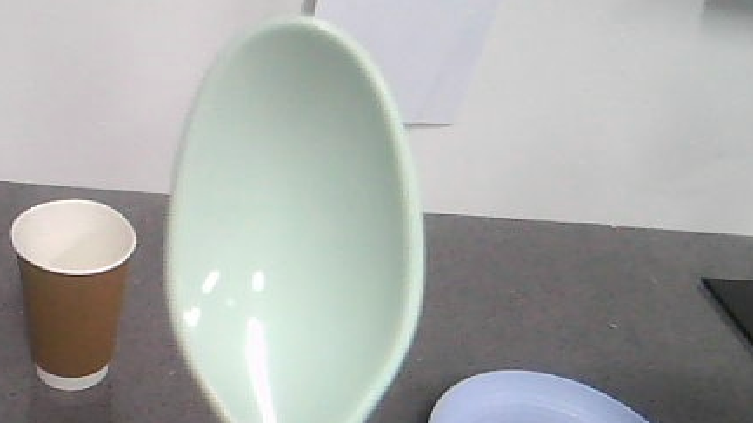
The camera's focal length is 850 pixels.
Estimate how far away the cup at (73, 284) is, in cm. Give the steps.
Real span ≈ 14.6 cm
Edges: (73, 201), (73, 389)
Span in pixels = 389 - 201 = 188 px
Depth = focal length × real span / span in pixels = 850 × 14.6 / 188 = 66.0 cm
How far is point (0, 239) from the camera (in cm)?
80.8
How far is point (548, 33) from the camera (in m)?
0.849
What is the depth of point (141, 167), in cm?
89.4
